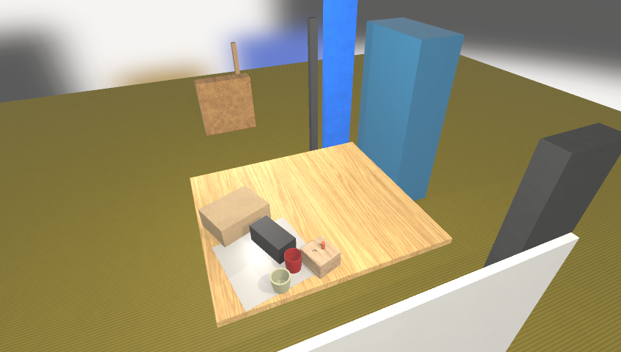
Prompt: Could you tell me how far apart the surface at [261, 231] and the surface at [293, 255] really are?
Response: 0.14 m

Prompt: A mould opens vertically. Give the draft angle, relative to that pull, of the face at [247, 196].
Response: 90 deg

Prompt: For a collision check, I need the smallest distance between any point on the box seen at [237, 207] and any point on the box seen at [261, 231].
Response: 0.04 m

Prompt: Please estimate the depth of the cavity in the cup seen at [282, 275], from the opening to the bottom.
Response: 0.04 m

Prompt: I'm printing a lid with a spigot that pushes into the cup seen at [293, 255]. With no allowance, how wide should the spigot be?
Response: 0.05 m

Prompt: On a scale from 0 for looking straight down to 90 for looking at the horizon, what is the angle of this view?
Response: 55 deg

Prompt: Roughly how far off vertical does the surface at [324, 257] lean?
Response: 90 deg

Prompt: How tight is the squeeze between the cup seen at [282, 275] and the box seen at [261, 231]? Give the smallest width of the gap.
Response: 0.06 m

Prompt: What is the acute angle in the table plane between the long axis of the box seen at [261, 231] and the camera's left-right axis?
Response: 46 deg

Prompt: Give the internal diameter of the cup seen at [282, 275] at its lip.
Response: 0.05 m

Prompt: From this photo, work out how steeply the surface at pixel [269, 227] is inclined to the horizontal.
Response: 0 deg

